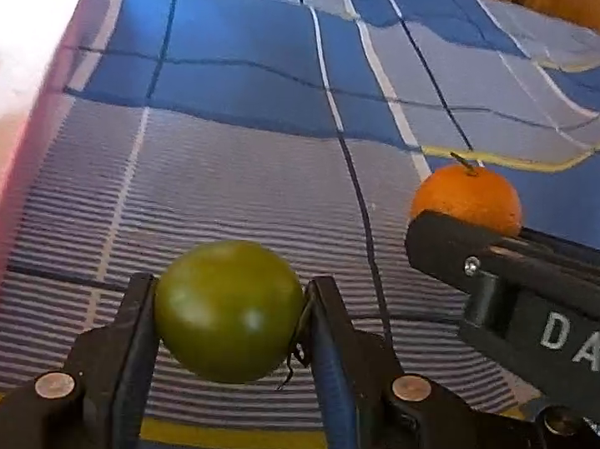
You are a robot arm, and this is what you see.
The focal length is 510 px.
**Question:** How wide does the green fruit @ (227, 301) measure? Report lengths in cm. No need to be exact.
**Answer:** About 3 centimeters.

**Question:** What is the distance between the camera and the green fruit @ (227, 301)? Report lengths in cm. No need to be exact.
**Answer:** About 10 centimeters.

